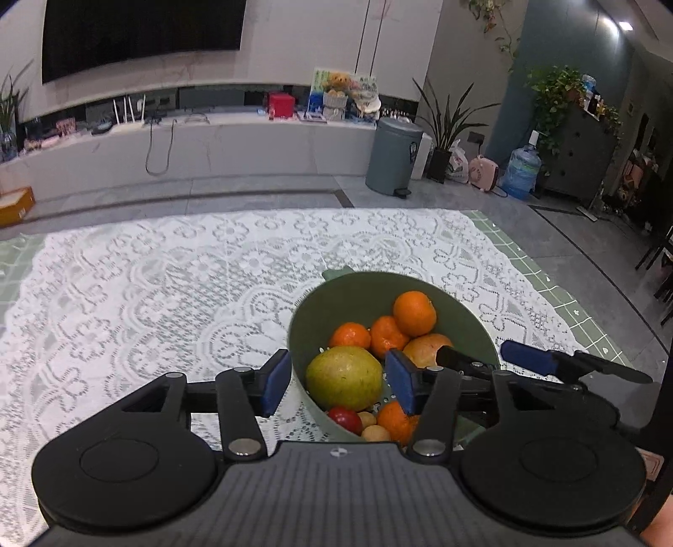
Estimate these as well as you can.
Do you know how wide the large round orange @ x=414, y=314 is? -> ~1.6 inches
Quick one: depth of the large round orange @ x=414, y=314? -> ~12.2 inches
From where this photo was taken, how far away is the dark green round bowl? -> ~13.3 inches
